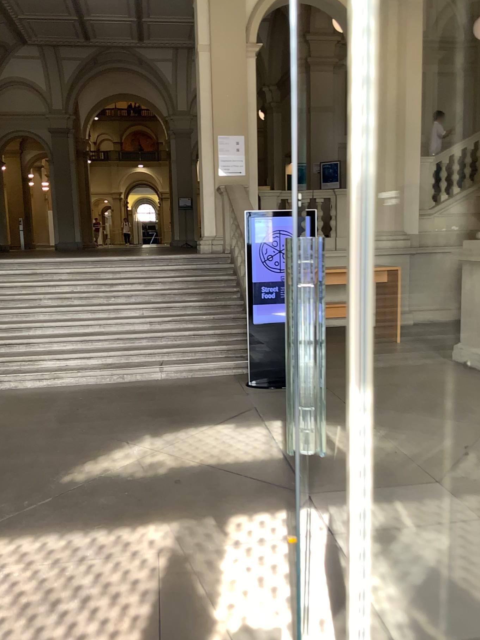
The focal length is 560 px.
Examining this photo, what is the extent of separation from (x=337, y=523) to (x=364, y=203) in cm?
204

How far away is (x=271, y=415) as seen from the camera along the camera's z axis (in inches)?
194

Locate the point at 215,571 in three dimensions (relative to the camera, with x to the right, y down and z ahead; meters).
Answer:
(-0.11, 1.16, 2.62)

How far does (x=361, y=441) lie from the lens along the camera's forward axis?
1.66 m

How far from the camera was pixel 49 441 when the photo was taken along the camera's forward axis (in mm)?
4319

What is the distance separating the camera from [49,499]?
339 centimetres

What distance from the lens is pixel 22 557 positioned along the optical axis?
2.76 m

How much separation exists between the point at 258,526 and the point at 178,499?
0.57m

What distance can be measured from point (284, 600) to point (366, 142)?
1.88m

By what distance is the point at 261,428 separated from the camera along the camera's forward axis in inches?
180

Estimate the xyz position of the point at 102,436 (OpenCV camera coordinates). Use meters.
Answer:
(-1.08, 0.91, 4.42)

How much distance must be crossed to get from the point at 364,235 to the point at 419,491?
90.2 inches

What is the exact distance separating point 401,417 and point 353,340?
331 centimetres

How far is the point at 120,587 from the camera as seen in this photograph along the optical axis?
8.25 ft

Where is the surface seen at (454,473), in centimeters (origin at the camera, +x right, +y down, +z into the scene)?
(136, 97, 359)

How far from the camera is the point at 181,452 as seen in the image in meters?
4.10

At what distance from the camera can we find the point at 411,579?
2.54 metres

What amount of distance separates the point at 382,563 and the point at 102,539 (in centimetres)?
141
